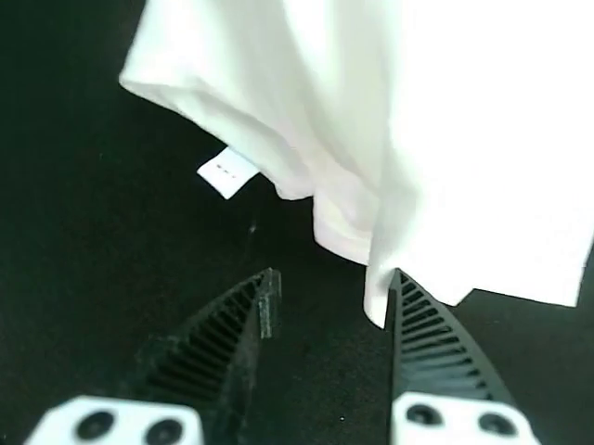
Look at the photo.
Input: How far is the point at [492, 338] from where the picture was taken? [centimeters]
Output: around 19.4 centimeters
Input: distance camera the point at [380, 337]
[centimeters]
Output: around 19.7 centimeters
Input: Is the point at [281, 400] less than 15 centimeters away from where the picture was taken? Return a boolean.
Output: false
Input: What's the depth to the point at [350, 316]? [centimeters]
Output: around 19.5 centimeters
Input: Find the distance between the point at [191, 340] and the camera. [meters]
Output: around 0.098 meters
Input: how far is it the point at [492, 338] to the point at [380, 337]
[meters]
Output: around 0.051 meters
